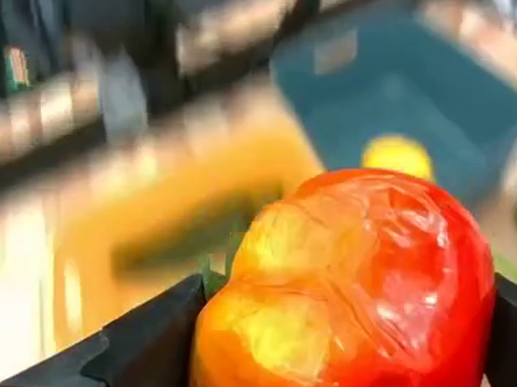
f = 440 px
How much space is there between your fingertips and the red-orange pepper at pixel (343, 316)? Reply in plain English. Roughly 3.4 cm.
